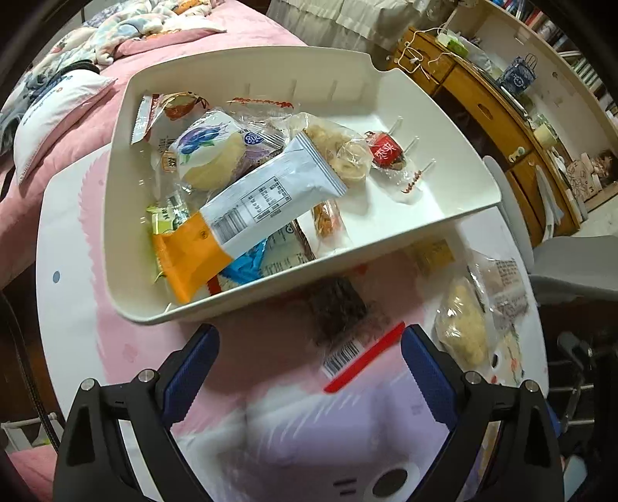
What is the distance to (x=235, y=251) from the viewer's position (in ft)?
0.466

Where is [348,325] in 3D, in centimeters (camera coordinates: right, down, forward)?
(3.1, 4.8, 17.5)

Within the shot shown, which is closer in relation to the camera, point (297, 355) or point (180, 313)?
point (180, 313)

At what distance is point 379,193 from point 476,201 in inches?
4.26

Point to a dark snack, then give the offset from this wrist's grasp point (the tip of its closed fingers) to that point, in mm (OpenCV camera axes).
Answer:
(336, 311), offset (21, 2, 43)

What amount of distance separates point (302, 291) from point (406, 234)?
0.089 meters

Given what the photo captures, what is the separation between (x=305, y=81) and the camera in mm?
238

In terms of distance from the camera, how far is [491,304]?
0.182 m

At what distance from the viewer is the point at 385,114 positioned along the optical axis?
10.76 inches

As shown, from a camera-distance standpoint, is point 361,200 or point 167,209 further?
point 361,200

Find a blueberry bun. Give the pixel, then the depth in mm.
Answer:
(211, 155), 147 mm

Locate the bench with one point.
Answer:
(70,309)

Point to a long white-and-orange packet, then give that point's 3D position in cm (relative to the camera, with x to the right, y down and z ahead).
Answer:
(247,212), at (-3.4, -2.8, 13.2)

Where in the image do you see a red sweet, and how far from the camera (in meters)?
(384, 151), 0.226 meters

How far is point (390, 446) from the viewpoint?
15.6 centimetres

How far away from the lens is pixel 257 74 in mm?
205

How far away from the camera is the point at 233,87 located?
209mm

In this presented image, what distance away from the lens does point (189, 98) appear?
0.499 ft

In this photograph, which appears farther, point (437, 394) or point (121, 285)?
point (121, 285)

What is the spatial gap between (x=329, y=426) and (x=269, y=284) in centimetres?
13.4

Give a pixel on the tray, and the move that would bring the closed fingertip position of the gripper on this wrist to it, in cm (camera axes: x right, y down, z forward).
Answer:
[131, 286], offset (-9.8, -2.1, -2.5)

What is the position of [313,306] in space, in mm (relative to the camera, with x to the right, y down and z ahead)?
(4, 33, 172)

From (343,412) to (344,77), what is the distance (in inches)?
14.80
